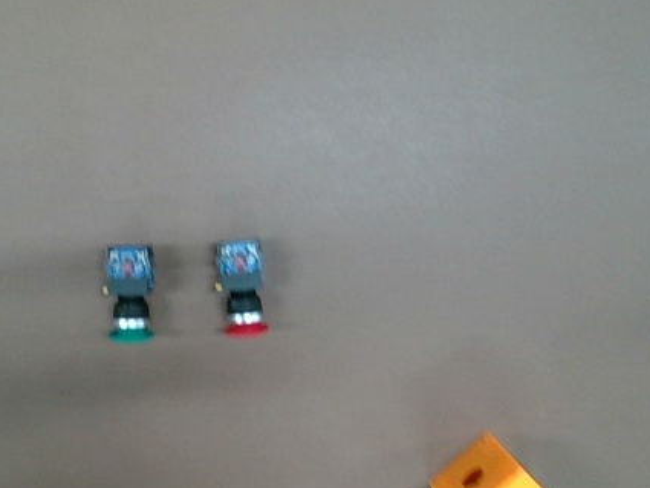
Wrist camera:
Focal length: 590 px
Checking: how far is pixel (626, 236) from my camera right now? roughly 524 millimetres
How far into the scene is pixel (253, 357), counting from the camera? roughly 502 millimetres
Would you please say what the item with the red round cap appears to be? It appears to be a push button switch with a blue and black body.
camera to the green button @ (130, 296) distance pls roughly 466 millimetres
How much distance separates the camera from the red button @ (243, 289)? roughly 474 millimetres
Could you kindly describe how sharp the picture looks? Slightly blurry and soft
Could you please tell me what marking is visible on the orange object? It has a small dark mark or hole on its face.
